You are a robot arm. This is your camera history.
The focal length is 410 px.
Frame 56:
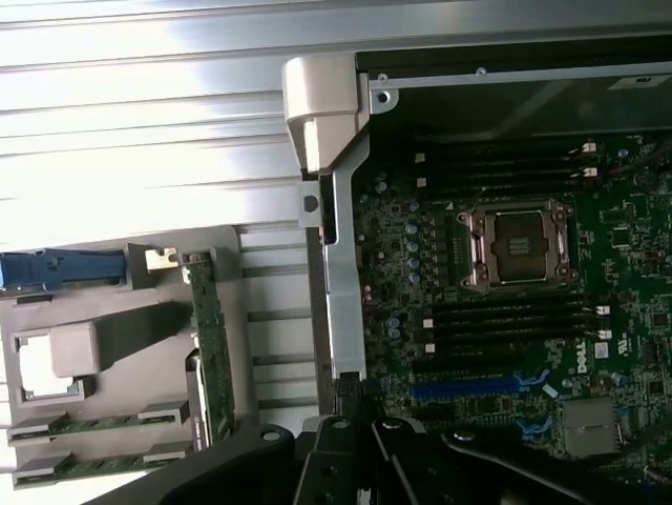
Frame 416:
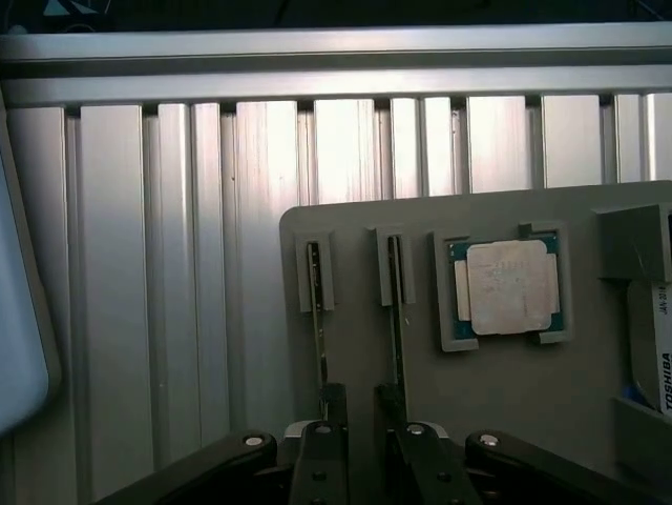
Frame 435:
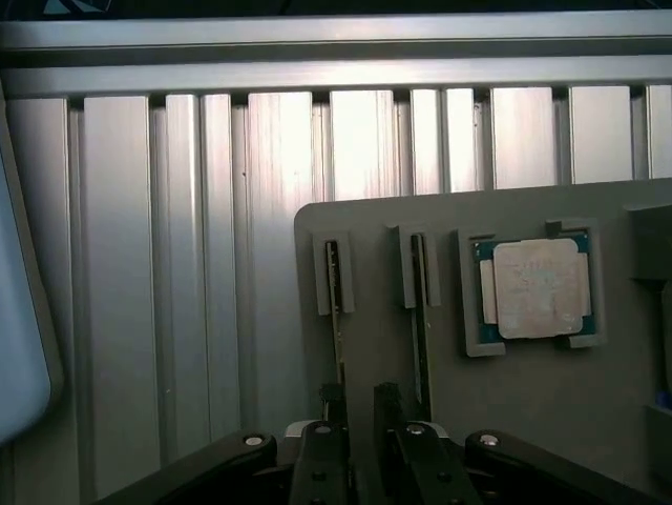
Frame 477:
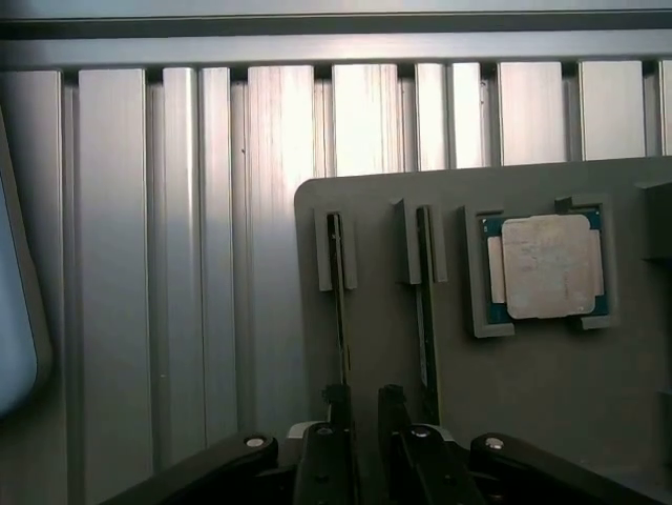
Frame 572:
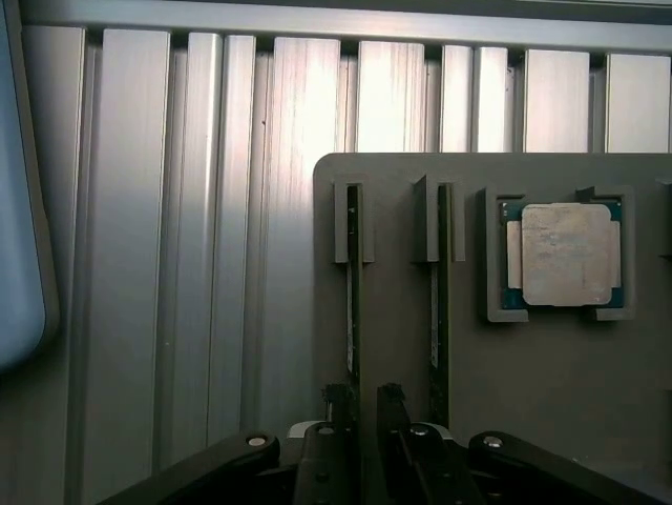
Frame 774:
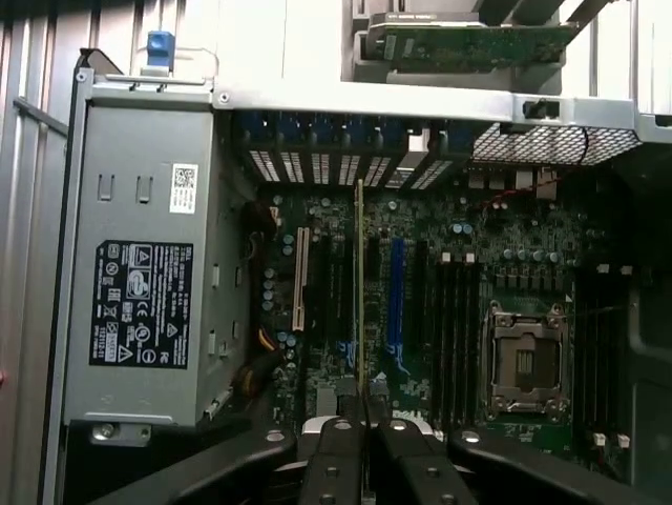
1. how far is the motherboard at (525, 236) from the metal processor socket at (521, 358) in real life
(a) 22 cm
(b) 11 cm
(b)
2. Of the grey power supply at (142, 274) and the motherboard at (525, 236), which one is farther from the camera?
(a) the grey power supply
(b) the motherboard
(b)
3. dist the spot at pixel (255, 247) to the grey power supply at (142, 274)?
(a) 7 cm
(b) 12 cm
(b)
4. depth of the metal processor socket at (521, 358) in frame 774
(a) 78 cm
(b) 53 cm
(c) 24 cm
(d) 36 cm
(d)
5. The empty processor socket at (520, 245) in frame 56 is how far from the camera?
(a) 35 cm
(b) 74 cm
(a)
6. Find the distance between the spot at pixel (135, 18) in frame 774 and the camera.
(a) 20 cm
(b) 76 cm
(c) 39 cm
(c)
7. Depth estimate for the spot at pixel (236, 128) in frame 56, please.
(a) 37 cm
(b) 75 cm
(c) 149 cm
(a)
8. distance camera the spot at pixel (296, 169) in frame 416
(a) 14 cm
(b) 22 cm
(b)
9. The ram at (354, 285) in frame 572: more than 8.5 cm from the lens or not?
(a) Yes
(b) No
(a)
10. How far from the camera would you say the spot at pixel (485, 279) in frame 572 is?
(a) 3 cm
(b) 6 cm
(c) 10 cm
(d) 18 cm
(d)
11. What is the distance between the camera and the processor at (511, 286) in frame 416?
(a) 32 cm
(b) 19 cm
(b)
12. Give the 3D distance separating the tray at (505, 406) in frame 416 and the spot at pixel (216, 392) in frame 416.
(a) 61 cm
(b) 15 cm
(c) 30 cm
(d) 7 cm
(b)
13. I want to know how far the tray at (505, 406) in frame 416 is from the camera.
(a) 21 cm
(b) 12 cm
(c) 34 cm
(a)
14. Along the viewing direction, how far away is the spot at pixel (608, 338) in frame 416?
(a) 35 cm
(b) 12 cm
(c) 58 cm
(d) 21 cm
(d)
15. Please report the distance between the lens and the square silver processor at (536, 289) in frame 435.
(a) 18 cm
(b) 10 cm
(a)
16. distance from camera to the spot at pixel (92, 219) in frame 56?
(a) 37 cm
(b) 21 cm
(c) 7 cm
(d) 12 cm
(a)
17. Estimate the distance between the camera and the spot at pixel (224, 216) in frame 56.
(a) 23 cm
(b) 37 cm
(b)
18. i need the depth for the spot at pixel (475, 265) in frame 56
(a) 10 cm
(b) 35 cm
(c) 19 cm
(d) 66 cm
(b)
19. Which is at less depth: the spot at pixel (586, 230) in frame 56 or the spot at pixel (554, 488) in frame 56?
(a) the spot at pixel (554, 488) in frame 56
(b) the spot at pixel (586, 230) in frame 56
(a)
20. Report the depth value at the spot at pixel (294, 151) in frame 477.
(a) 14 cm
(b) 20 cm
(b)
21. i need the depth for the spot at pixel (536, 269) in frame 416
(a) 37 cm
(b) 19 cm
(b)
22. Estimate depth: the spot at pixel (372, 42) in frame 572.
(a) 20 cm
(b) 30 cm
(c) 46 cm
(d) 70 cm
(a)
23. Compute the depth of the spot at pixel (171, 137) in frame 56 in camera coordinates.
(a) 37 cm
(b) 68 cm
(a)
